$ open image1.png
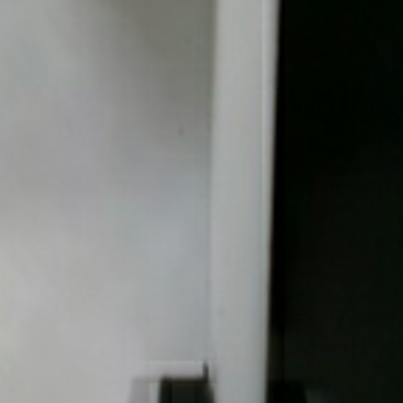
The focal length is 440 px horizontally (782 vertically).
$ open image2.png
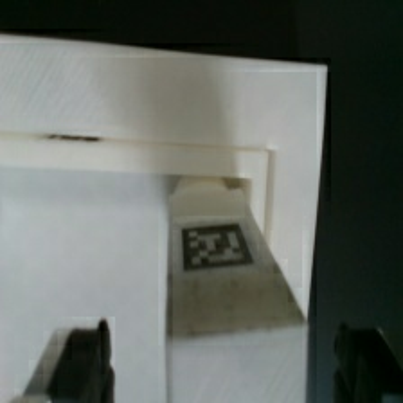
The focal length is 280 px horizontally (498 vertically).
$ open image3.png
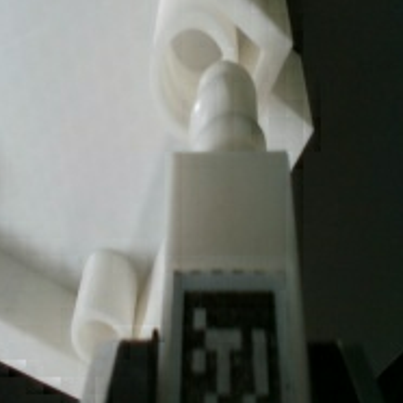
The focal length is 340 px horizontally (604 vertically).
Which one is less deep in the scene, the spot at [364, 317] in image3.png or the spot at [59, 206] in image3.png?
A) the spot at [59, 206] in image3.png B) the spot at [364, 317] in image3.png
A
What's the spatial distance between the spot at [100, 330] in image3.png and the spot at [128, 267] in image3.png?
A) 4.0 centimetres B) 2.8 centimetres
B
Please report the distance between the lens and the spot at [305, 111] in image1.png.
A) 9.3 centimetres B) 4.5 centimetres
A
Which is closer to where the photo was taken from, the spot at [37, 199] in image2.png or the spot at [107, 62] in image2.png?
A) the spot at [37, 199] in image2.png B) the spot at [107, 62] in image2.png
B
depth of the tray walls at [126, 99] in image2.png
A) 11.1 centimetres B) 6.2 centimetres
A
